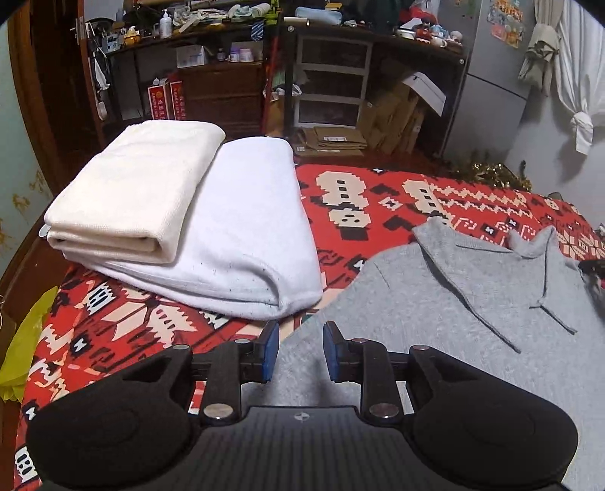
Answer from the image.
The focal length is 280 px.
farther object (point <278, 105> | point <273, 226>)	Point <278, 105>
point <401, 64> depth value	4.2 ft
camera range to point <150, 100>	4.7 ft
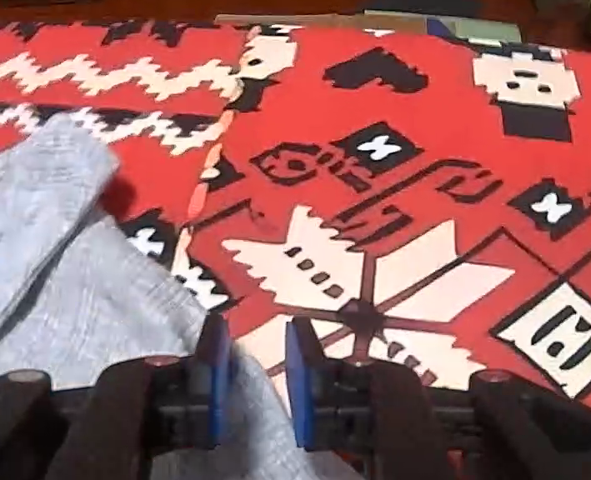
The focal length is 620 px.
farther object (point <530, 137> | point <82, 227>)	Point <530, 137>
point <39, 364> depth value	0.6 ft
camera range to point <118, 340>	0.6 ft
